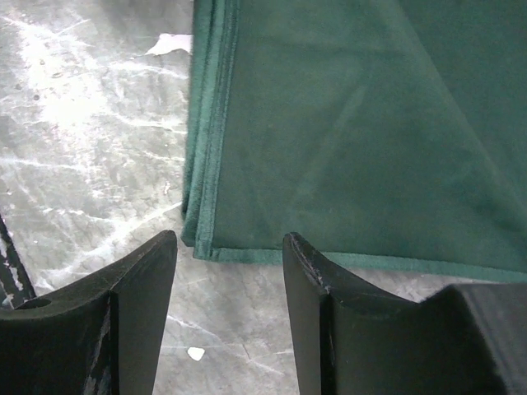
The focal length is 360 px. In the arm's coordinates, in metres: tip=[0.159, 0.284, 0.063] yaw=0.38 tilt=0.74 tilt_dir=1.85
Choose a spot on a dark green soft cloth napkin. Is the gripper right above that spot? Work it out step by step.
Dark green soft cloth napkin: at (385, 123)
Going straight down, the gripper lands at: (224, 218)
Gap right in the picture: about 0.092 m
Gap up in the picture: about 0.052 m
Picture right, in the arm's axes = (cos(yaw), sin(yaw)) = (cos(0.38), sin(0.38)) = (0.929, 0.371)
Picture up, in the arm's axes = (-sin(yaw), cos(yaw)) = (-0.371, 0.929)
Move = gap right * picture right + gap up * picture up = 0.092 * (0.929, 0.371) + 0.052 * (-0.371, 0.929) = (0.066, 0.082) m
New position = tip + move = (0.159, 0.284) + (0.066, 0.082) = (0.225, 0.366) m
Length of the move = sqrt(0.066^2 + 0.082^2) = 0.105 m
Lined up (within 0.02 m)? 0.105 >= 0.02, so no
